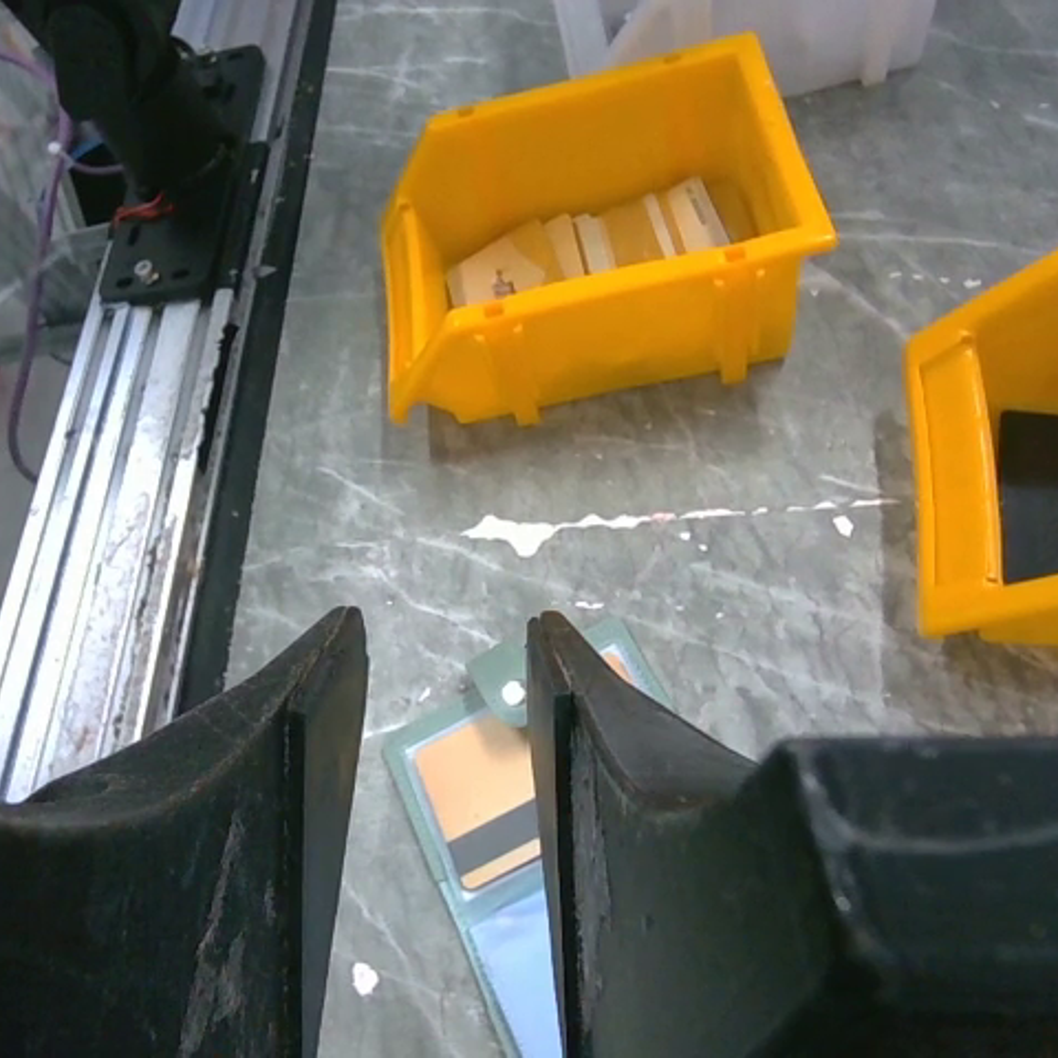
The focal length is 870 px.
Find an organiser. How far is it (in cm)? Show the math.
Position in the image: (576, 148)
Edge pixels: (388, 300), (817, 187)
Size in pixels = sqrt((817 - 388)^2 + (300 - 187)^2) = 444 px
Real size: about 18.4 cm
Distance from the camera = focal length * real size / size in pixels = 870 * 18.4 / 444 = 36.1 cm
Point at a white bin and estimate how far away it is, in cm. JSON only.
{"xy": [821, 42], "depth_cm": 41.0}
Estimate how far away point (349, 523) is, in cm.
38.8
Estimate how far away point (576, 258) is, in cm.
39.7
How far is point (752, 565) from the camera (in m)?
0.336
